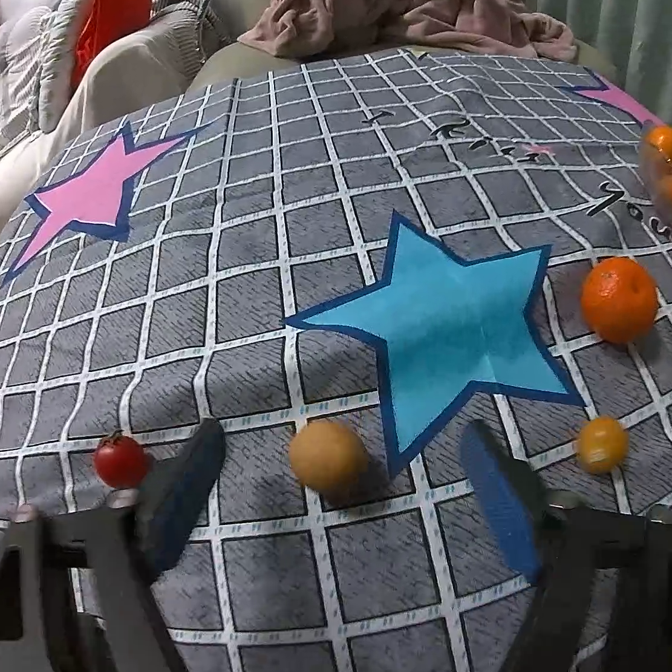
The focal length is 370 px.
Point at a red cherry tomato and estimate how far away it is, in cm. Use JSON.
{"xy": [120, 459], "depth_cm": 12.1}
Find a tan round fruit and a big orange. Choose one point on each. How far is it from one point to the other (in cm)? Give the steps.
Tan round fruit: pixel (328, 453), depth: about 11.4 cm
Big orange: pixel (619, 299), depth: about 12.6 cm
Difference in the image plane: about 13.2 cm
Depth difference = 12.6 - 11.4 = 1.2 cm
Distance = sqrt(difference in the image plane^2 + depth difference^2) = sqrt(13.2^2 + 1.2^2) = 13.3 cm
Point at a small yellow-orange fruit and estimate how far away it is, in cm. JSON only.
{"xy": [602, 444], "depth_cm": 10.7}
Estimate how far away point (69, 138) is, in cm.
60.1
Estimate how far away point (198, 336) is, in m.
0.169
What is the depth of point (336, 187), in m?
0.219
